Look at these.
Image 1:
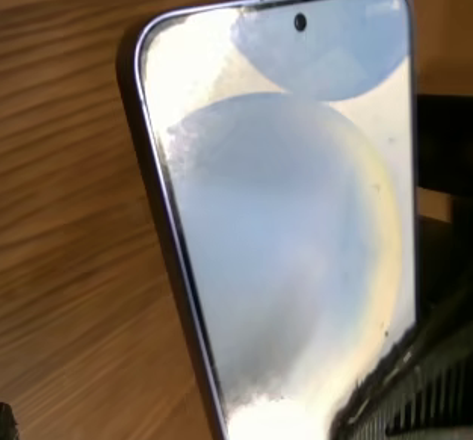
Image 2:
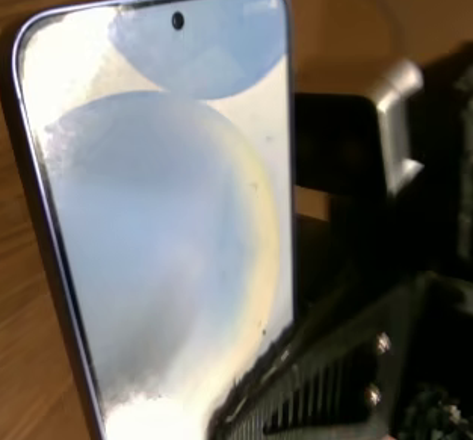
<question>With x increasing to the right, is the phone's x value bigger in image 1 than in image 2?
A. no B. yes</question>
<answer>B</answer>
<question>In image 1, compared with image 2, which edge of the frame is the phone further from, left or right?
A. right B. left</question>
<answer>B</answer>
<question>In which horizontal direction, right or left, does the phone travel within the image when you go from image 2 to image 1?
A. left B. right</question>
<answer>B</answer>
